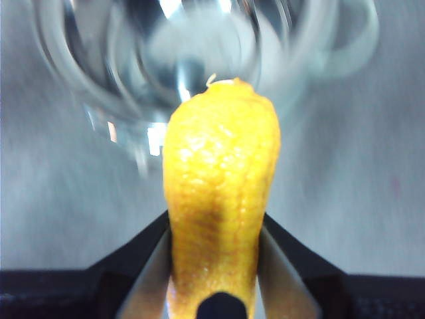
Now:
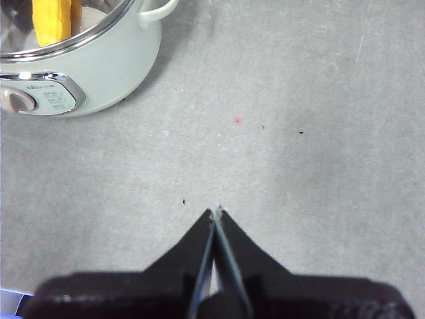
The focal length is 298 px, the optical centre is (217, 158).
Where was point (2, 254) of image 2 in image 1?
hidden
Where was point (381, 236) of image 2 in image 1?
out of view
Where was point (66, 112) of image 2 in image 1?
hidden
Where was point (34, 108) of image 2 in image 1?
hidden
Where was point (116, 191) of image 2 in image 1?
hidden
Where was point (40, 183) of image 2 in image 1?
hidden
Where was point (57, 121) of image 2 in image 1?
hidden
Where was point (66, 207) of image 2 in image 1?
hidden
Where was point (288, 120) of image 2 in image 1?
out of view
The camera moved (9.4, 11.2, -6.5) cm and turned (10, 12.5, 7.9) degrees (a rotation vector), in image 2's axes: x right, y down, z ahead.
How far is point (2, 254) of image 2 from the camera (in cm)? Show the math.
Same point in image 1: hidden, so can't triangulate
Estimated depth ≈ 34.5 cm
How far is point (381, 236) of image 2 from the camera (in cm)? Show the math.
Same point in image 1: out of view, so can't triangulate
Estimated depth ≈ 38.3 cm
